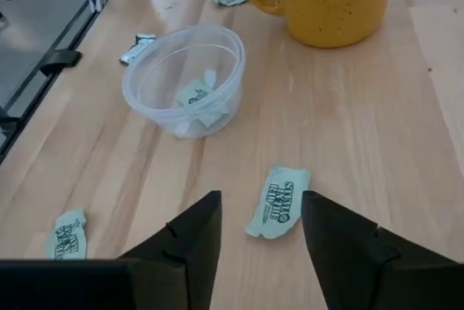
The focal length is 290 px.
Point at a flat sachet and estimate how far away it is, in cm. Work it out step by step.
Pixel: (279, 201)
Edge pixels: (266, 238), (294, 168)
Apparent size = sqrt((294 - 266)^2 + (238 - 168)^2) = 75 px
True size: about 5.6 cm
Distance = focal length * true size / apparent size = 290 * 5.6 / 75 = 21.7 cm
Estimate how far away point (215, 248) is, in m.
0.090
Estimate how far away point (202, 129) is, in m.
0.242
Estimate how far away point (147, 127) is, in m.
0.279
